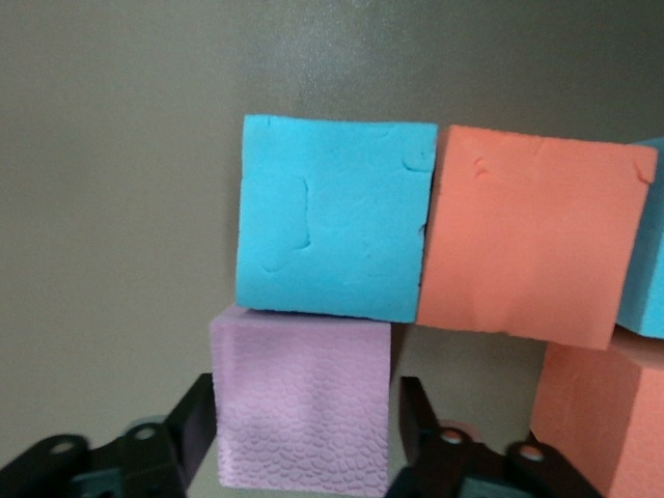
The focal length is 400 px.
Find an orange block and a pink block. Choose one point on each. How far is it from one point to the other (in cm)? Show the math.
Orange block: pixel (533, 215), depth ≈ 11.7 cm
Pink block: pixel (303, 379), depth ≈ 12.8 cm
Gap across the image ≈ 8.5 cm
Depth gap = 12.8 - 11.7 = 1.1 cm
Distance = sqrt(gap across the image^2 + depth gap^2) = sqrt(8.5^2 + 1.1^2) = 8.6 cm
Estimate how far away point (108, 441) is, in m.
0.213
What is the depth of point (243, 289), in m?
0.130
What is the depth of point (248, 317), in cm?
13.1
